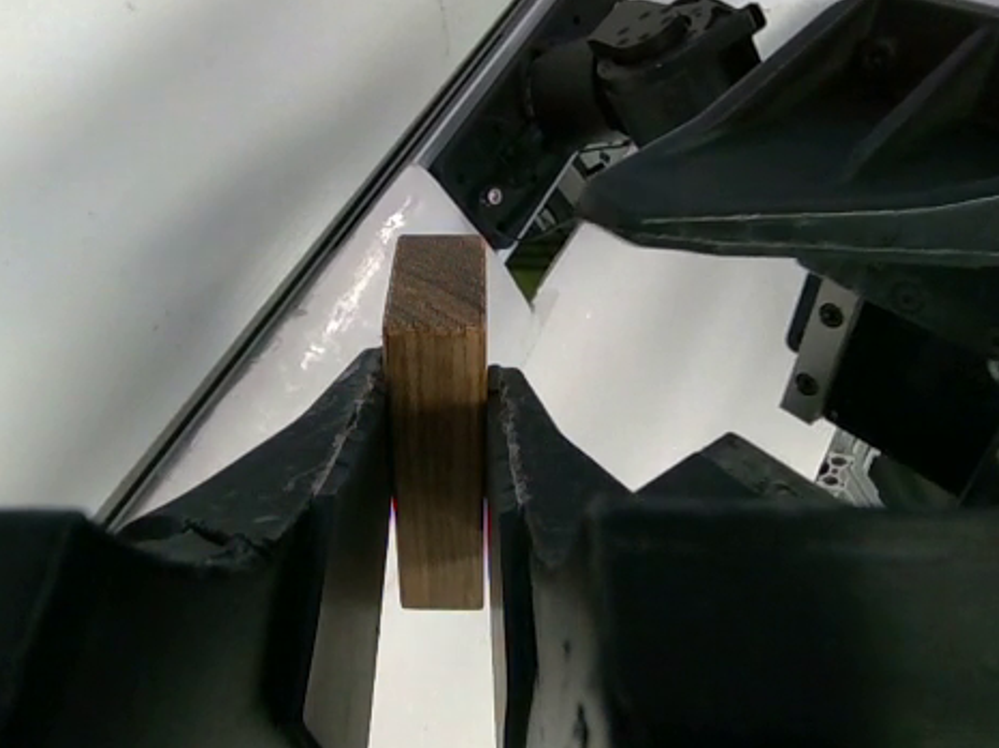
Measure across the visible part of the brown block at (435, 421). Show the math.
Actual size: about 6.4 cm
Edge pixels: (435, 237), (435, 607)
Size in the image = 607 - 237 = 370 px
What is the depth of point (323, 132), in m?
0.432
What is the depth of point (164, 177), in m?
0.380
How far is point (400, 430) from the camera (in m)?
0.129
